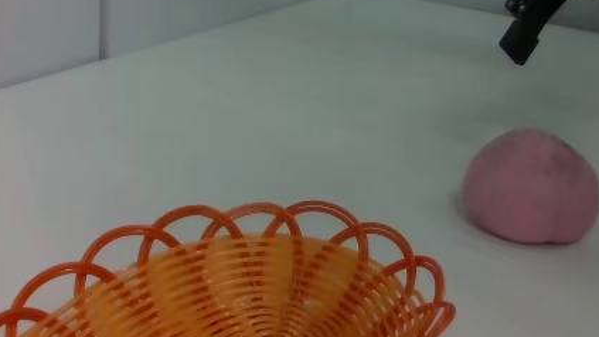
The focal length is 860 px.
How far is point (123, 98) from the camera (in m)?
0.566
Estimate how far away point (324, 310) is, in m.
0.325
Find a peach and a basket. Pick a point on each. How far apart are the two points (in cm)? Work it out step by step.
Peach: at (533, 184), depth ≈ 40.4 cm
Basket: at (217, 320), depth ≈ 31.8 cm
Difference in the image plane ≈ 14.7 cm
Depth difference = 40.4 - 31.8 = 8.6 cm
Distance = √(difference in the image plane² + depth difference²) = √(14.7² + 8.6²) = 17.0 cm
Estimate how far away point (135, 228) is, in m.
0.312
